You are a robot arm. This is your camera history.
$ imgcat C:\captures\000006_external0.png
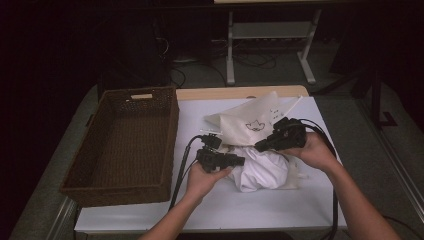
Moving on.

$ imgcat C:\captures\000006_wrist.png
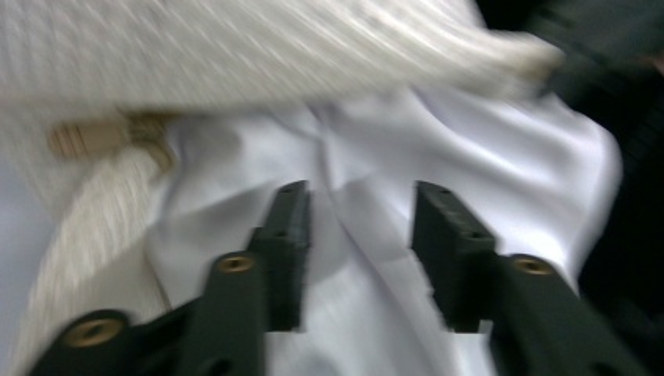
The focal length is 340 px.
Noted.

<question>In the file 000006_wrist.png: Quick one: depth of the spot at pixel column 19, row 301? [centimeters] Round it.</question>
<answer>12cm</answer>
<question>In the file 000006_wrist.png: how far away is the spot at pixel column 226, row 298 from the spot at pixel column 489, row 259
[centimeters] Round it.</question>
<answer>5cm</answer>
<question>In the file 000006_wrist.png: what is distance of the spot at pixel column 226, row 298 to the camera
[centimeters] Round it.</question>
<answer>6cm</answer>
